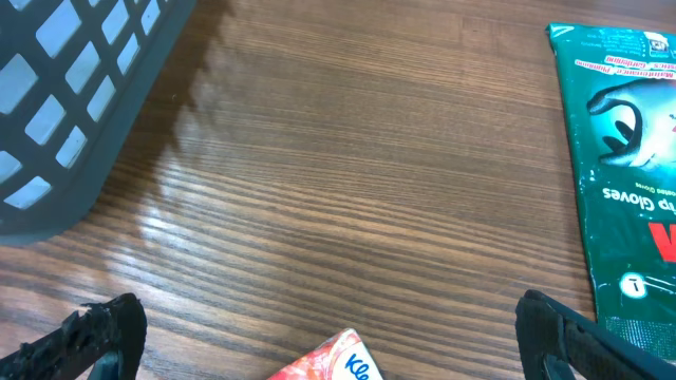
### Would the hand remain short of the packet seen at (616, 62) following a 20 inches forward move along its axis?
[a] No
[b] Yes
[a] No

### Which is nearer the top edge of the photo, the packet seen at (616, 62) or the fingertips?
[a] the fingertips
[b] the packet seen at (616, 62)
[b] the packet seen at (616, 62)

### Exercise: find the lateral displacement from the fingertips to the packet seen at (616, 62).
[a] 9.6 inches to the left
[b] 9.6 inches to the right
[b] 9.6 inches to the right

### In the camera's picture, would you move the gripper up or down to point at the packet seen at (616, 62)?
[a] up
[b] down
[a] up

